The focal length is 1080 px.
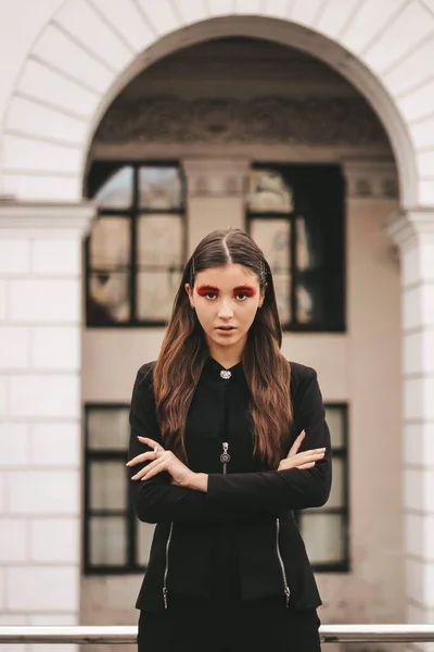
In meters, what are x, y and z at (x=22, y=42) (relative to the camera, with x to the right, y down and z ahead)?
(-1.50, -2.18, 8.34)

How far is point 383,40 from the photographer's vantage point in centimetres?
859

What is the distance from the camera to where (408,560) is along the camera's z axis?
29.0 feet

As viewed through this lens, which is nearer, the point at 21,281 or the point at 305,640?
the point at 305,640

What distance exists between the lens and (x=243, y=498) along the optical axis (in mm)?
2199

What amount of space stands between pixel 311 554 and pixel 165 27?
21.5 ft

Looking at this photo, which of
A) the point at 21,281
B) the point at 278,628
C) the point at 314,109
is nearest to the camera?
the point at 278,628

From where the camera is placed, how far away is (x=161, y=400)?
2.30 m

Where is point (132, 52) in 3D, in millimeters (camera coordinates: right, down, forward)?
(-661, -2146, 8492)

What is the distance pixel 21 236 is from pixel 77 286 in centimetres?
58

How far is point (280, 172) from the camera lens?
1262cm

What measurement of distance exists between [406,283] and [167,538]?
6987 mm

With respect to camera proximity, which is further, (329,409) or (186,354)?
(329,409)

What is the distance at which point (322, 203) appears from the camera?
12.7 metres

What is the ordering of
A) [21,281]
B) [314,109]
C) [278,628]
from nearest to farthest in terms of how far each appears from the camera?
[278,628] < [21,281] < [314,109]

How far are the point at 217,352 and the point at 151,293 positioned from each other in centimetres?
1030

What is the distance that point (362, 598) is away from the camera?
12.2 m

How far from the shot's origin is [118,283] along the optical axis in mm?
12680

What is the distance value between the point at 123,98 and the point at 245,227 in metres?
2.02

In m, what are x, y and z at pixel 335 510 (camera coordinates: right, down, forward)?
(1.37, 2.12, 12.48)

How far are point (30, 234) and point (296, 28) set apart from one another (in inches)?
105

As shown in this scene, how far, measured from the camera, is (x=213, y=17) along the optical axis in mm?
8531

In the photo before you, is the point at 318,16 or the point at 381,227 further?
the point at 381,227
